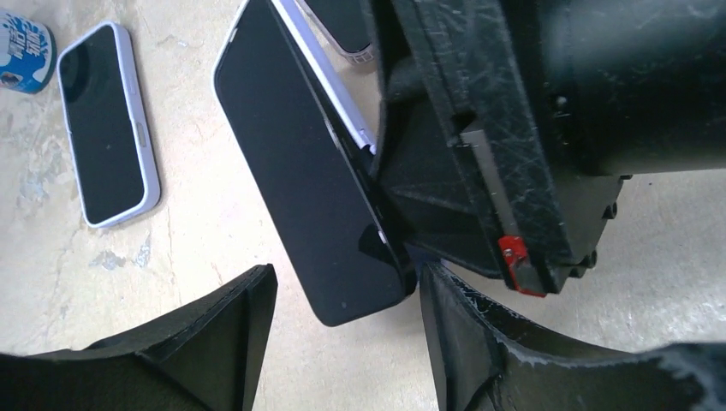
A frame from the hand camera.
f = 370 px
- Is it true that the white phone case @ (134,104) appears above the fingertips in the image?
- Yes.
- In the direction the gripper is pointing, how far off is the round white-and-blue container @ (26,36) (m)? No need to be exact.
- I'd say 0.23 metres.
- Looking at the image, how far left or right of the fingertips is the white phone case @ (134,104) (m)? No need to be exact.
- That's 0.16 metres to the left.
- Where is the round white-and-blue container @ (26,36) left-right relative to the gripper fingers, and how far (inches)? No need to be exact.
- Estimate: 11 inches to the left.
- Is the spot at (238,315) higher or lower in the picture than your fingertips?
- In the picture, the spot at (238,315) appears lower than the fingertips.
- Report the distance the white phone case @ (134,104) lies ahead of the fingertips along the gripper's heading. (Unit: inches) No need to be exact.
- It's 6 inches.
